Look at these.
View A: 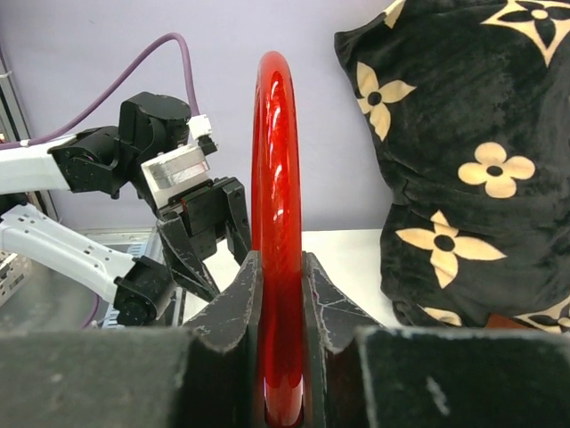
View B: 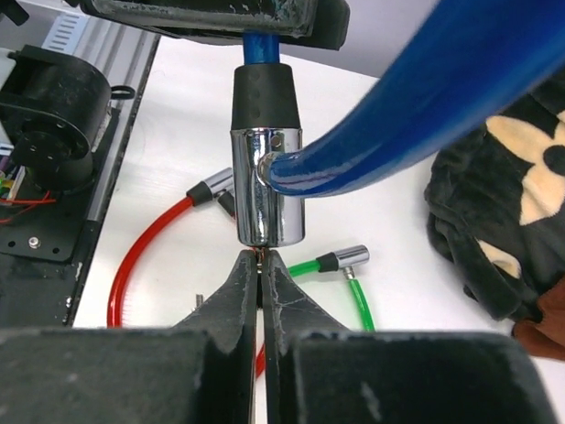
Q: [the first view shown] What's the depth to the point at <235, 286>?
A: 10.5 centimeters
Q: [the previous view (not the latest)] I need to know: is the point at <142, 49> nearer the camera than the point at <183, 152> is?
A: no
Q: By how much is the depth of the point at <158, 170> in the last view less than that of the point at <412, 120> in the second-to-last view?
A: 24.2 centimeters
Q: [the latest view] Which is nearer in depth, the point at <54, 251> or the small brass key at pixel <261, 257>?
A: the small brass key at pixel <261, 257>
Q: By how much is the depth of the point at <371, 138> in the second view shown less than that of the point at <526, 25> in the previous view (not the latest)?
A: 53.4 centimeters
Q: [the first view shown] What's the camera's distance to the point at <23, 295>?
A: 71.4 centimeters
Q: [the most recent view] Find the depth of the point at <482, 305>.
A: 47.1 centimeters
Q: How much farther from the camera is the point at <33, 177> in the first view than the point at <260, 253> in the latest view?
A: 33.1 centimeters
